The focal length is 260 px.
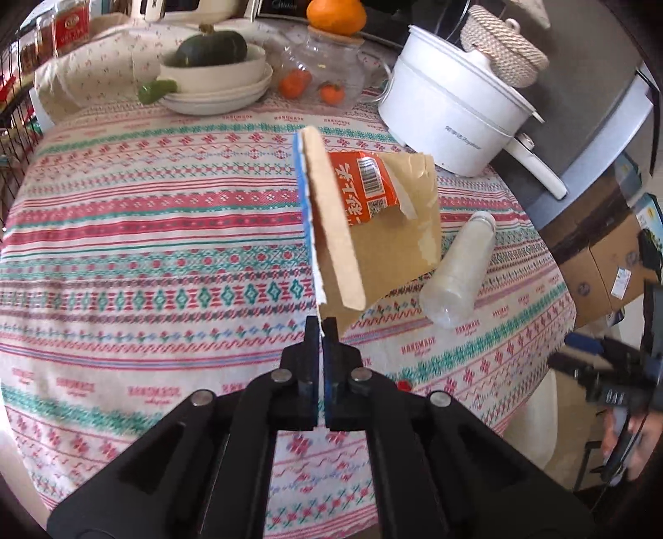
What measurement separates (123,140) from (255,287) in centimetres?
25.3

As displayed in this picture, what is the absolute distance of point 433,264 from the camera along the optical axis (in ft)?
0.701

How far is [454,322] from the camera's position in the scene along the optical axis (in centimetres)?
20.2

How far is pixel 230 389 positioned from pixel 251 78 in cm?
32.8

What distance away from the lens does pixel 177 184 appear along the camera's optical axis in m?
0.205

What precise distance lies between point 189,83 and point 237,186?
15.2 centimetres

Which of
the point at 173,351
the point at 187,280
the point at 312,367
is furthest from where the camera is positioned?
the point at 187,280

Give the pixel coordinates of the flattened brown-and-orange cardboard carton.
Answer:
(373, 232)

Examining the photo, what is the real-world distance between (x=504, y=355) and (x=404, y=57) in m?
0.402

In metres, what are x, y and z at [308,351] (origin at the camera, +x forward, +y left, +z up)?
(0.094, 0.005, -0.034)

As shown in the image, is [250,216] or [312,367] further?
[250,216]

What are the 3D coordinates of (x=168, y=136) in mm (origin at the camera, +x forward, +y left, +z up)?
(232, 179, 147)

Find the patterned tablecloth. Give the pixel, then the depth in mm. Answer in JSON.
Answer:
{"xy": [145, 257], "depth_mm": 165}

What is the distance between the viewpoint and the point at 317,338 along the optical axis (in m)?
0.104

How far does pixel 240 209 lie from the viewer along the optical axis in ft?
0.693

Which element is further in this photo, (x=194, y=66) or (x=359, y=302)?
(x=194, y=66)

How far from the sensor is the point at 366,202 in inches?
6.24

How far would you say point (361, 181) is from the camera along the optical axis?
158 mm

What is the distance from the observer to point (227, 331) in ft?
0.528
